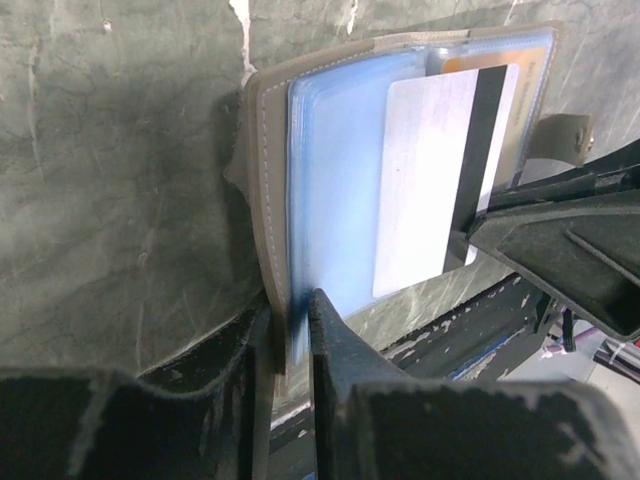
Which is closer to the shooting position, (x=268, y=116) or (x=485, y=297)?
(x=268, y=116)

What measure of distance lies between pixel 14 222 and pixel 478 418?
4.01 inches

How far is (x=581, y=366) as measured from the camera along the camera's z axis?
25.42 inches

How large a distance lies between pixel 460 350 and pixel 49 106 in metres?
0.280

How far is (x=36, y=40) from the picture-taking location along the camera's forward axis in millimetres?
83

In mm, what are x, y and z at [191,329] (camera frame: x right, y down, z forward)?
(-42, 29, 139)

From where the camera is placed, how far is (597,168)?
0.590ft

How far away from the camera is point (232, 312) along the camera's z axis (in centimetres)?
14.8

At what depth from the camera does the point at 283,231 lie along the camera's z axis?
0.124 meters

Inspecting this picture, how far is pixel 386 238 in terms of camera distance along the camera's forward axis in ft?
0.537

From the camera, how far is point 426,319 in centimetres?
24.6

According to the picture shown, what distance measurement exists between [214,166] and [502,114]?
111mm

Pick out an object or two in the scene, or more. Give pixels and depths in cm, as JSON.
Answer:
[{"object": "card holder", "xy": [329, 180], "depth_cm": 13.1}, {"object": "gold-orange card", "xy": [489, 61], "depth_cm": 14.9}, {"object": "pale card", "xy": [430, 170], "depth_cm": 15.7}]

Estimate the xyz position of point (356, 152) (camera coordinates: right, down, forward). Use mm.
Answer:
(11, -27, 133)

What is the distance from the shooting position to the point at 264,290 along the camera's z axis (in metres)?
0.142

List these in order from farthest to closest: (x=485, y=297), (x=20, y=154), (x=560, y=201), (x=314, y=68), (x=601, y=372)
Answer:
(x=601, y=372), (x=485, y=297), (x=560, y=201), (x=314, y=68), (x=20, y=154)

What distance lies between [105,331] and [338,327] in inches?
2.62

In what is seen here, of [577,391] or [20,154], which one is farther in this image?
[20,154]
